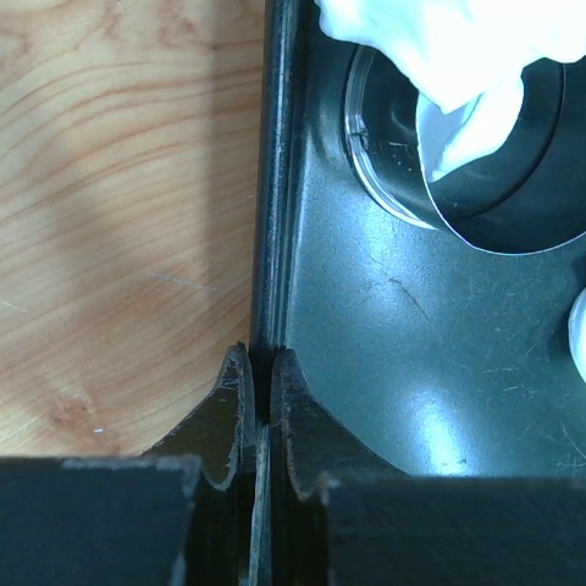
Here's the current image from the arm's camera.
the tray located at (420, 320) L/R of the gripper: right
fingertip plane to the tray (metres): 0.022
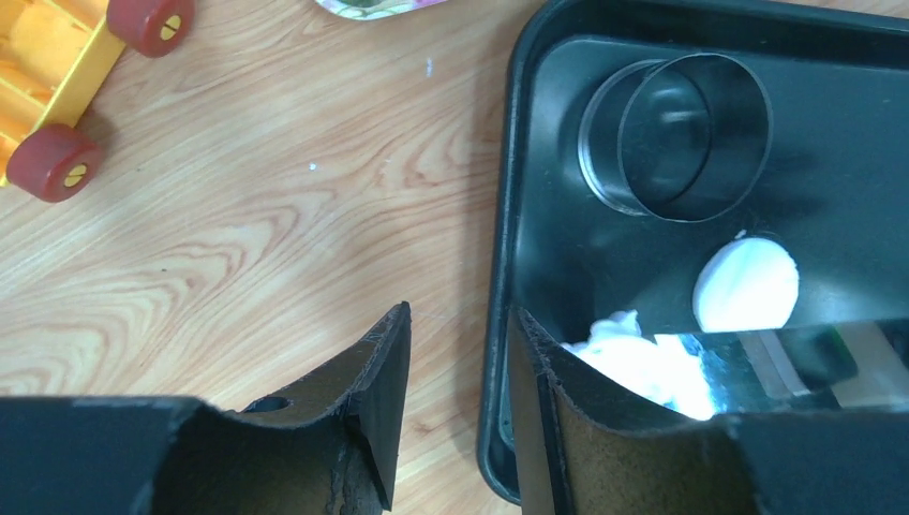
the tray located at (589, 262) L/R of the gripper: right
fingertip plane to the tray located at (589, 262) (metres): 0.064
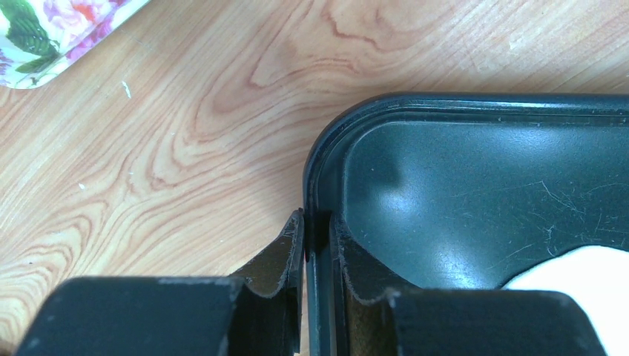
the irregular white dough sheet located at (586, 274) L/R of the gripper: right
